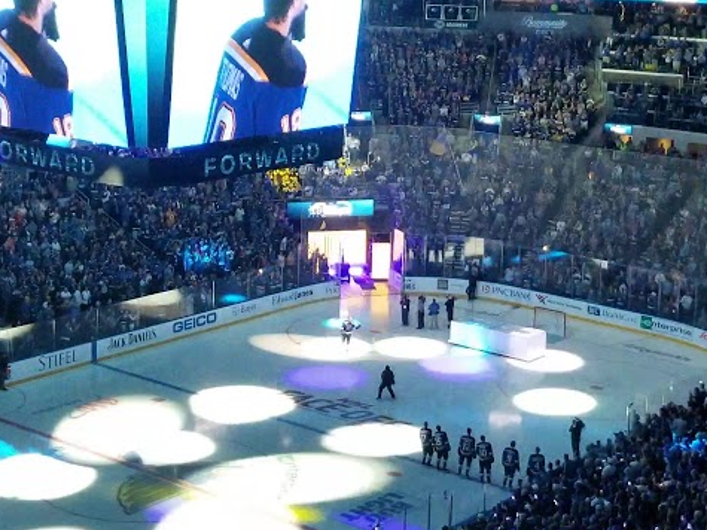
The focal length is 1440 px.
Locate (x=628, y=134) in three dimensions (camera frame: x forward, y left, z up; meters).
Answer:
(40.14, -7.74, 3.66)

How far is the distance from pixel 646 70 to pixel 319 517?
2358 cm

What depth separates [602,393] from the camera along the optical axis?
28.2 m

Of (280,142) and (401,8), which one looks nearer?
(280,142)

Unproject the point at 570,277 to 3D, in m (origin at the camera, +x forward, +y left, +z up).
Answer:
(34.20, -5.18, -0.30)

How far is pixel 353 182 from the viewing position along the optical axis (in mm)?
36841

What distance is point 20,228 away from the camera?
107 feet

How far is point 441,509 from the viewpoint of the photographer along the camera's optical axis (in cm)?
2210

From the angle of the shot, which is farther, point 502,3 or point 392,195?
point 502,3

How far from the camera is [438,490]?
22924 mm

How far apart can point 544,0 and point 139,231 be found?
672 inches

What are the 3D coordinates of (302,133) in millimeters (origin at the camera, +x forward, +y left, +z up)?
(23579, 816, 2148)

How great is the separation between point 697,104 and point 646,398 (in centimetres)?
1343

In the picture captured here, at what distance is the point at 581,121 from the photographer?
40.8 metres

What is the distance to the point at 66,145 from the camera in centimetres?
2228

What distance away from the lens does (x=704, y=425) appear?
890 inches

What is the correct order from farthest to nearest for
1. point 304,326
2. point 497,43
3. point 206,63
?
point 497,43
point 304,326
point 206,63

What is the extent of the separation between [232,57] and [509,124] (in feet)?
64.5

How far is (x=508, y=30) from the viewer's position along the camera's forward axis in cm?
4417

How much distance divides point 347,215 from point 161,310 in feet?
21.0

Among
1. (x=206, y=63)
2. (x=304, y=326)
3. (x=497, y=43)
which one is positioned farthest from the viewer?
(x=497, y=43)

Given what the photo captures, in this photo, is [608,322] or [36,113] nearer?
[36,113]

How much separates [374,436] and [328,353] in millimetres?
5649
